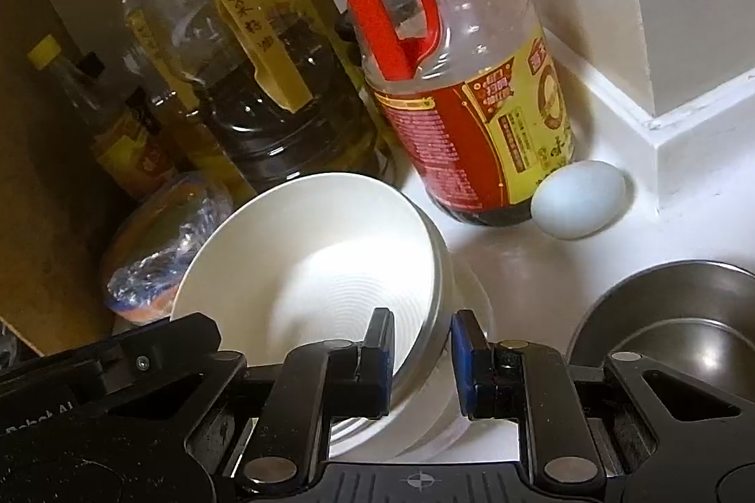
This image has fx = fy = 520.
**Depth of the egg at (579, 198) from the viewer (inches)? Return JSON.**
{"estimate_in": 11.5}

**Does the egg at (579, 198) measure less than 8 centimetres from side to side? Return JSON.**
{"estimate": true}

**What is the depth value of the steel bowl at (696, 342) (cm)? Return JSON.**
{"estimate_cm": 23.2}

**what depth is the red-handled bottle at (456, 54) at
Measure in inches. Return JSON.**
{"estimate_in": 10.1}

